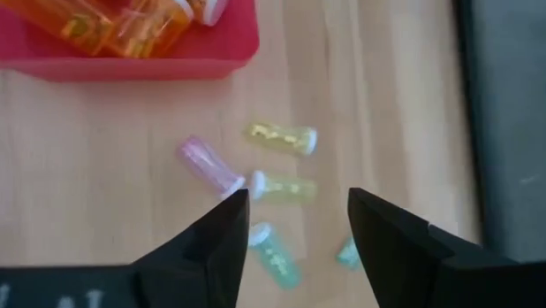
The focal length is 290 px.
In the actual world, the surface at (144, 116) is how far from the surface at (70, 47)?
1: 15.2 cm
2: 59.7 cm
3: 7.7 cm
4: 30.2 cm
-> 3
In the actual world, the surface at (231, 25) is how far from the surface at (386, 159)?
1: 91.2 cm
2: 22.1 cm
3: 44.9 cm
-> 2
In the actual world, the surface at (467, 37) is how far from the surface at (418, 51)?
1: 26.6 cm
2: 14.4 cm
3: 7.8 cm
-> 3
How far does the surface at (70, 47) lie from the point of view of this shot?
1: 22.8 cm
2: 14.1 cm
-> 1
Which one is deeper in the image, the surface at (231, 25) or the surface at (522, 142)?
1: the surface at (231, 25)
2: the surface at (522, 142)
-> 2
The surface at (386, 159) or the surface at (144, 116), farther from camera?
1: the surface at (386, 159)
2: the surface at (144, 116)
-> 1
